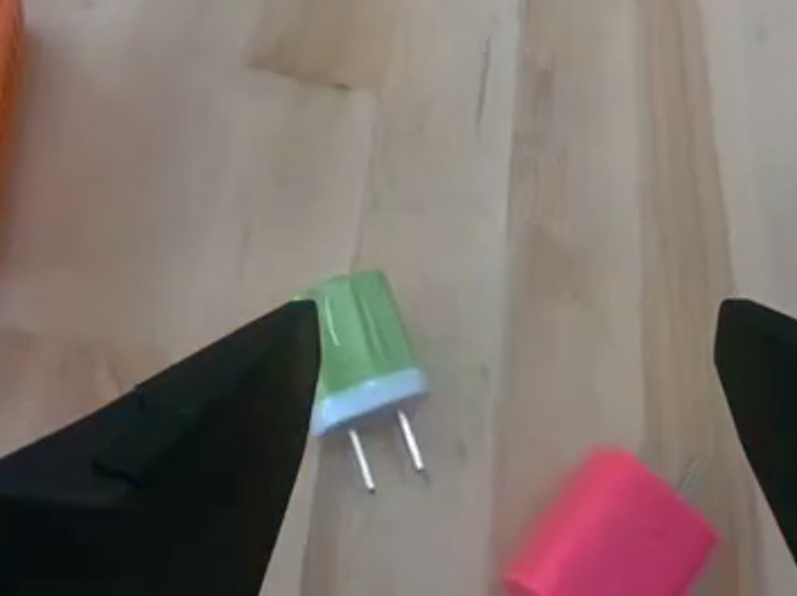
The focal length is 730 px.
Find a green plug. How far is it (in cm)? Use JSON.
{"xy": [360, 351], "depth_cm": 17.1}
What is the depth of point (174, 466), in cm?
6.4
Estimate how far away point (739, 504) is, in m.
0.20
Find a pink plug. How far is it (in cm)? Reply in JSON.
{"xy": [615, 527], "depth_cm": 16.3}
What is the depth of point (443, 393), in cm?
20.0
